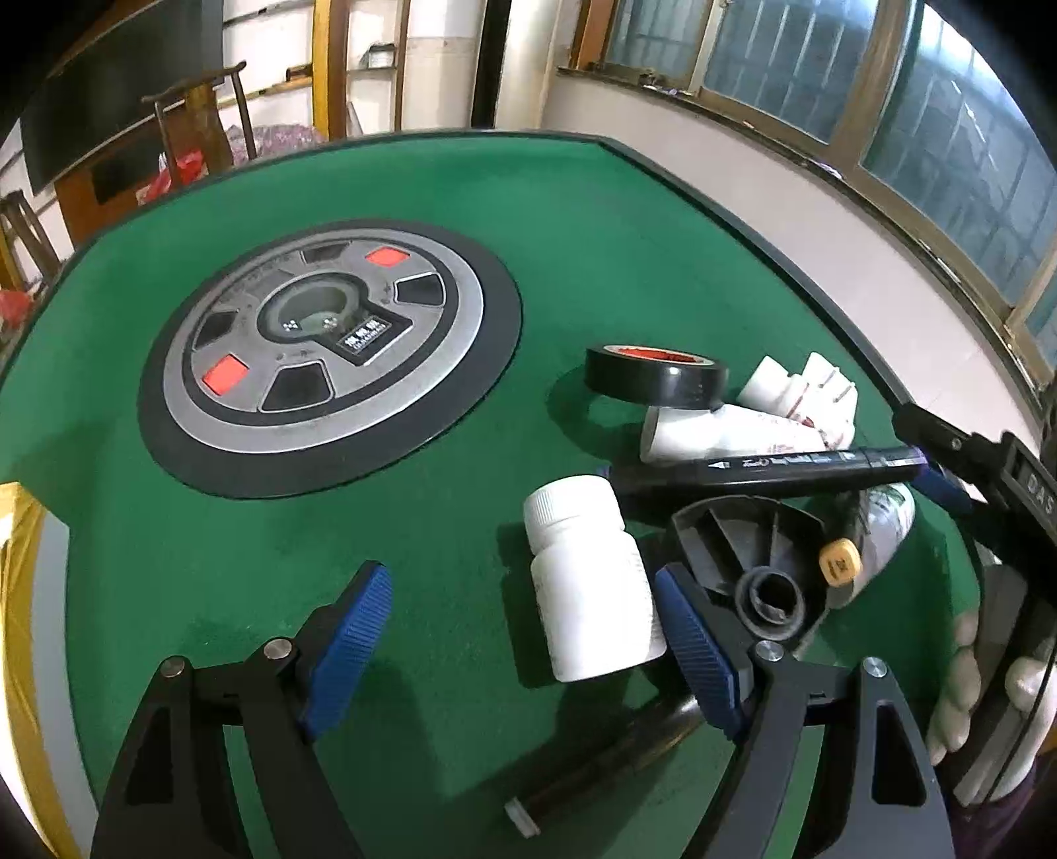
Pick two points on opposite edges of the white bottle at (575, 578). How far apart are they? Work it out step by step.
Physical span ≈ 3.1 cm
Edge pixels: (535, 590), (641, 559)
Span in the image = √((641 - 535)² + (590 - 559)²) = 110 px
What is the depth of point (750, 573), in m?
0.102
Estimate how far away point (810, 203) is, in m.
0.701
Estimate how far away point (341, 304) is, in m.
0.198
